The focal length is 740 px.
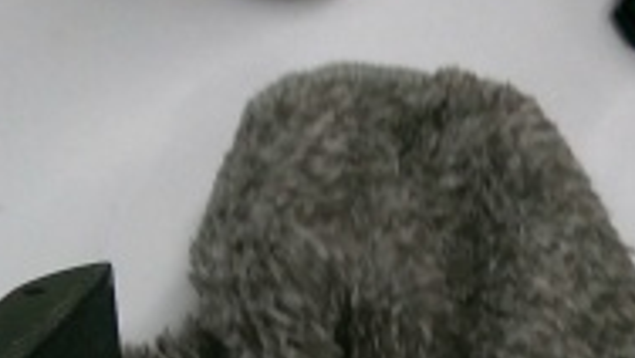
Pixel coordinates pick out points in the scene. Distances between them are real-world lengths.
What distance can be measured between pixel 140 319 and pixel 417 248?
3.21 inches

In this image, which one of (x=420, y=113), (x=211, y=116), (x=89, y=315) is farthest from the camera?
(x=211, y=116)

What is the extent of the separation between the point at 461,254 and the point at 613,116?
0.297 ft

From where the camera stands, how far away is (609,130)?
22.1cm

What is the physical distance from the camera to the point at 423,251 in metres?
0.156

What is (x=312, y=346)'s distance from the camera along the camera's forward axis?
10.3 cm

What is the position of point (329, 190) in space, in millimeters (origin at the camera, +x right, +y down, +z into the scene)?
(3, 3, 175)

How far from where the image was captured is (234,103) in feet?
0.767

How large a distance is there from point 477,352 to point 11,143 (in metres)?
0.159

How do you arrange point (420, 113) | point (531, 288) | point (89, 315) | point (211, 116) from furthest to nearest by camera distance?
point (211, 116) → point (420, 113) → point (531, 288) → point (89, 315)

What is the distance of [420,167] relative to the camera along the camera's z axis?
0.600 feet

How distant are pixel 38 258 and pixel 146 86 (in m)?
0.065

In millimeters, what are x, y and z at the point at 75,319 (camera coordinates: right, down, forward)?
(-28, 16, 85)

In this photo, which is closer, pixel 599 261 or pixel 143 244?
pixel 599 261

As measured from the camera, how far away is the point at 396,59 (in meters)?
0.241

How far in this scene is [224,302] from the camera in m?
0.111

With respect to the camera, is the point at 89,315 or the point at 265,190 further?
the point at 265,190

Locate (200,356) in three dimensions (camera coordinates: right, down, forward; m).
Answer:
(-0.021, 0.032, 0.130)

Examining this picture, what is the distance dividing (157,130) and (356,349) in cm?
13.2

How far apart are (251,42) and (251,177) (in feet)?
0.290

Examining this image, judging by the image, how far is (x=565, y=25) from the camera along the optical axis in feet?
0.809

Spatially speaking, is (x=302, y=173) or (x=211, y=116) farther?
(x=211, y=116)

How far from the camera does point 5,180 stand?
221 mm
